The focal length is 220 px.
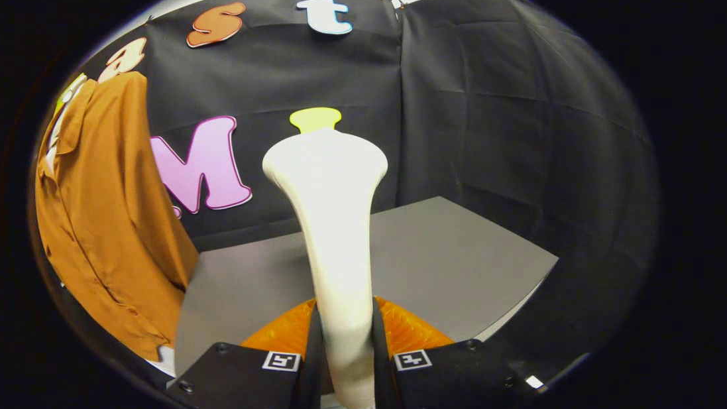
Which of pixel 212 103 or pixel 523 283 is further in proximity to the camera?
pixel 212 103

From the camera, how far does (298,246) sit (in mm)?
331

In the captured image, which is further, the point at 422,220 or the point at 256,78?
the point at 256,78

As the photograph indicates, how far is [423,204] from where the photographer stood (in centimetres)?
42.8

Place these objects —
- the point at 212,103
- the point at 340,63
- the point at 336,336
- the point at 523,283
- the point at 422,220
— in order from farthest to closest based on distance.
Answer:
the point at 340,63
the point at 212,103
the point at 422,220
the point at 523,283
the point at 336,336

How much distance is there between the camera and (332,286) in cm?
11.5

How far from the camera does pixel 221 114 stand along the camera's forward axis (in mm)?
506

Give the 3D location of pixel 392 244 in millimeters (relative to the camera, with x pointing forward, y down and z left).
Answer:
(326, 70, -45)

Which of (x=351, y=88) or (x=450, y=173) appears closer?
(x=351, y=88)

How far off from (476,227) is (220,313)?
0.414 m

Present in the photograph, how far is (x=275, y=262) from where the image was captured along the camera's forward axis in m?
0.293

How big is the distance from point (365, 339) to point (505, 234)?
322 mm

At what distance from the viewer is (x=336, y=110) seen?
700 mm

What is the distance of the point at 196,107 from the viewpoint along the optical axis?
45.0cm

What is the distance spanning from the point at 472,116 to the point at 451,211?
1.658 ft

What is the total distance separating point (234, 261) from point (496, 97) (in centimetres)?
87.8

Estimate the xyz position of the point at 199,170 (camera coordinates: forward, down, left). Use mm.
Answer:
(528, -125, 505)

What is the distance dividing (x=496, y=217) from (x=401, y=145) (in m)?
0.514

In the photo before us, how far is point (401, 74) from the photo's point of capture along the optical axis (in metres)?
0.761

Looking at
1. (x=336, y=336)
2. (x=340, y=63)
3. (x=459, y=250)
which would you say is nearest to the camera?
(x=336, y=336)

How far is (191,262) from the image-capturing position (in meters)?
0.268

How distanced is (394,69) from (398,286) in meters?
0.915

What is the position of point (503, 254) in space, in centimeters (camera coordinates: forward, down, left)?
(27.5, 8.5, -21.6)
